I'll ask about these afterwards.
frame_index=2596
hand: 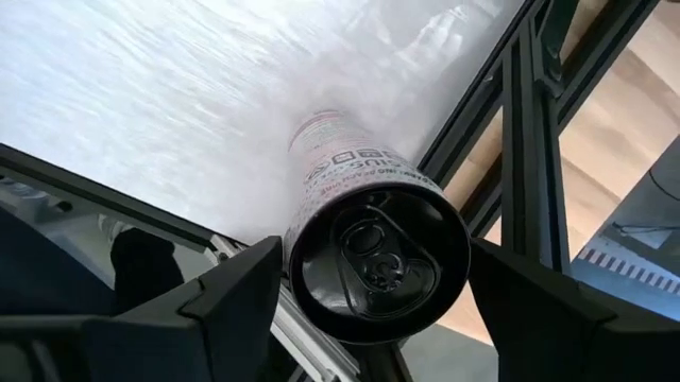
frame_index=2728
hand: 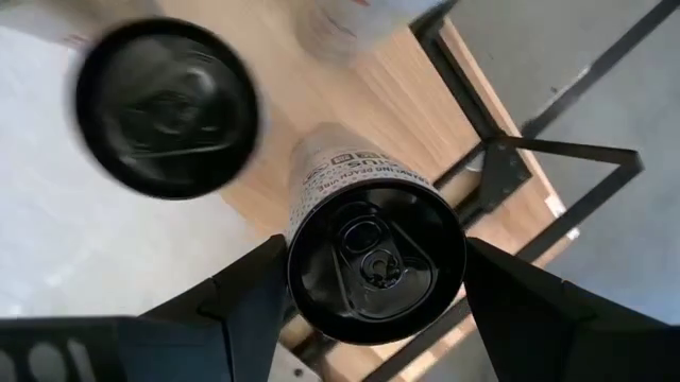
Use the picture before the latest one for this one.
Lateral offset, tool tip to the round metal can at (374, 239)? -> 0.1 centimetres to the left, roughly.
